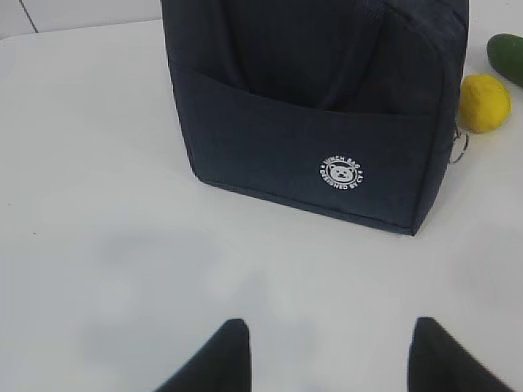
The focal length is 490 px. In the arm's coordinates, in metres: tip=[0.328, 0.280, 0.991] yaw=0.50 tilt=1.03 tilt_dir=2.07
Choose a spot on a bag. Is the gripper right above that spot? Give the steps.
Bag: pixel (309, 109)
Going straight down, the gripper lands: below the image
Error right in the image ≈ -0.013 m
Error up in the image ≈ 0.231 m
Image right, in the arm's axes = (cos(yaw), sin(yaw)) = (cos(0.50), sin(0.50)) = (0.878, 0.479)
Image up, in the arm's axes = (-sin(yaw), cos(yaw)) = (-0.479, 0.878)
Move = error right × image right + error up × image up = -0.013 × (0.878, 0.479) + 0.231 × (-0.479, 0.878) = (-0.122, 0.197) m
New position = tip + move = (0.328, 0.280) + (-0.122, 0.197) = (0.206, 0.477) m
Length of the move = √((-0.122)² + 0.197²) = 0.232 m
Lined up (within 0.02 m)? 0.232 ≥ 0.02, so no
